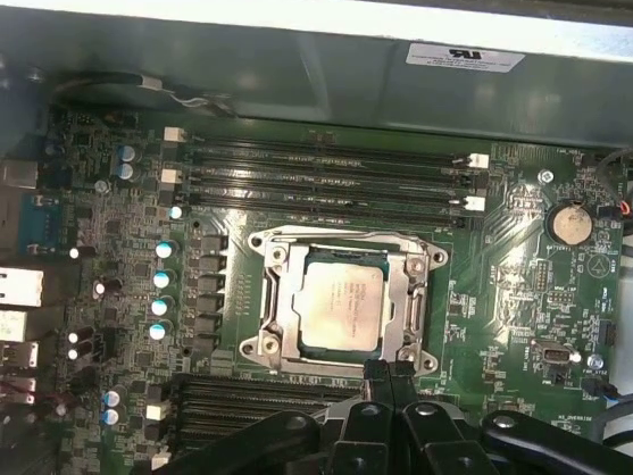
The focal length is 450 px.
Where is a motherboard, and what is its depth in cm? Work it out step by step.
Position in the image: (256, 256)
Edges: (74, 291), (616, 291)
Size in pixels = 616 - 74 = 542 px
Actual size ~ 28.3 cm
Distance = focal length * actual size / size in pixels = 450 * 28.3 / 542 = 23.5 cm
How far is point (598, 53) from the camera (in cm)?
8.5
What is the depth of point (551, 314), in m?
0.235
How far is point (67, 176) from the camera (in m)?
0.228
